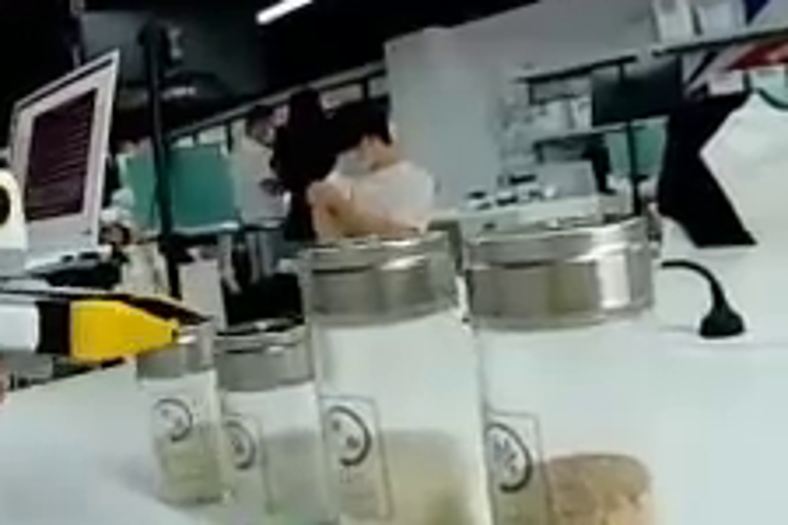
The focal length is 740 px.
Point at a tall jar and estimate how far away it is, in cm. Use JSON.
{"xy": [569, 292], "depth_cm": 19.1}
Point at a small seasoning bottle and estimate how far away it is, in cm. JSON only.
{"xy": [169, 372], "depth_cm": 33.6}
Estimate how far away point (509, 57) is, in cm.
604.2
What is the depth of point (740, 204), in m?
1.140
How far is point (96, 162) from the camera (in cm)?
84.9
